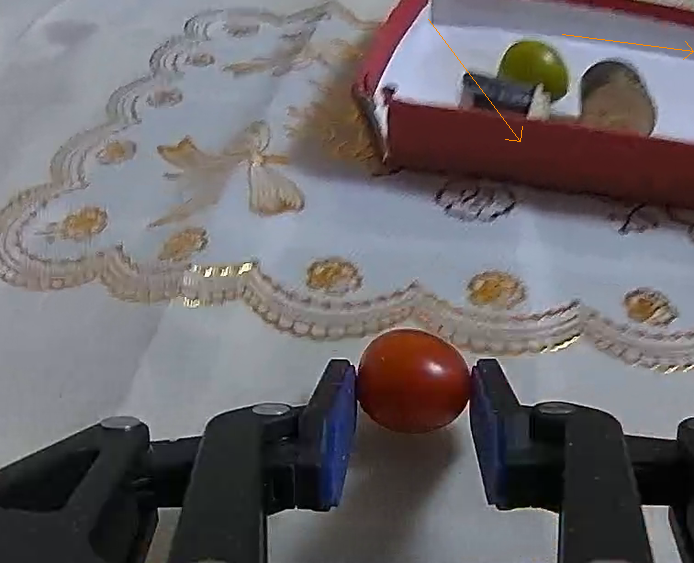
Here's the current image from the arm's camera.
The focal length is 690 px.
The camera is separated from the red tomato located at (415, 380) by 14.9 cm.
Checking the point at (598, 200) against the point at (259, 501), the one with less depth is the point at (259, 501).
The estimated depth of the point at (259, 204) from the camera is 25.7 cm.
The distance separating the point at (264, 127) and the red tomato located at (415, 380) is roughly 18.0 cm.
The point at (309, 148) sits 29.0 cm from the camera.
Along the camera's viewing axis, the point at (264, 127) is 29.7 cm out.
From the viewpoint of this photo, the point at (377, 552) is 15.2 cm away.
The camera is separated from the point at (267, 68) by 36.0 cm.
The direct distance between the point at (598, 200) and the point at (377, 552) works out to 18.0 cm.
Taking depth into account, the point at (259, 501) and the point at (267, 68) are 31.5 cm apart.
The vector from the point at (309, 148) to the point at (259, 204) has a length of 4.7 cm.
